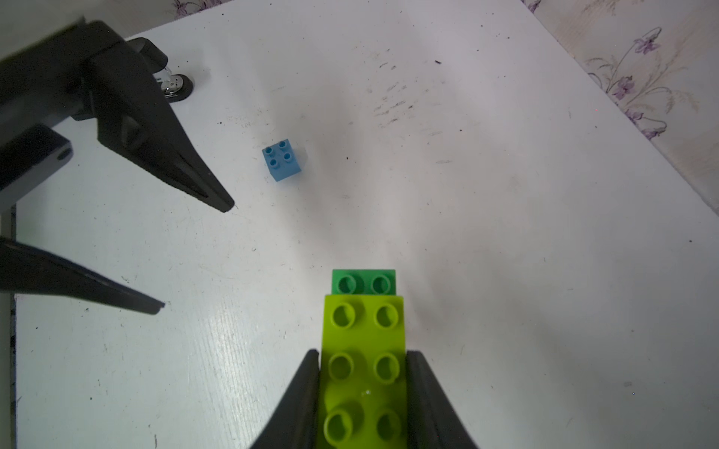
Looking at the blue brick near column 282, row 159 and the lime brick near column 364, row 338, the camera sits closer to the lime brick.
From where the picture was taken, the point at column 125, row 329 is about 24 centimeters away.
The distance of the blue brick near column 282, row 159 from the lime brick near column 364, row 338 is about 22 centimeters.
